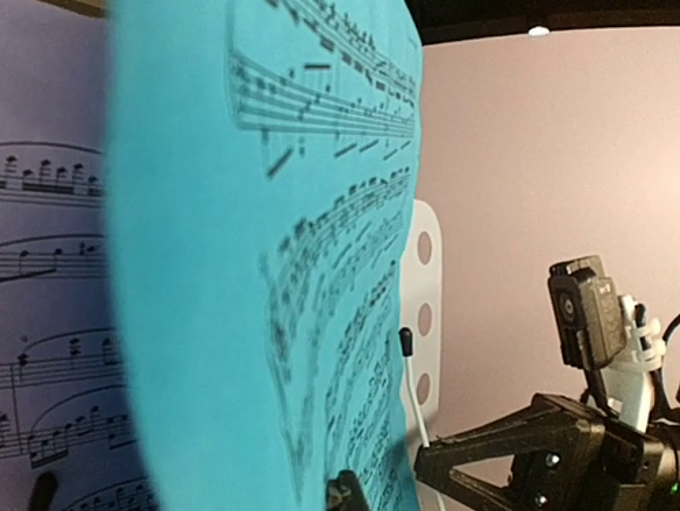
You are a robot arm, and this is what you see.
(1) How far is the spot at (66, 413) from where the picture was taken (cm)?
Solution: 10 centimeters
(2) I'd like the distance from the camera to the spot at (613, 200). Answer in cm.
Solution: 51 centimeters
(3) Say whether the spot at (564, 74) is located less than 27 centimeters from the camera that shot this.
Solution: No
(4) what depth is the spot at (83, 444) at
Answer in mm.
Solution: 102 millimeters
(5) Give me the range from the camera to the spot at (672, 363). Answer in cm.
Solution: 49 centimeters
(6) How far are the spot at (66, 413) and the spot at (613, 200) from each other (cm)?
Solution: 59 centimeters
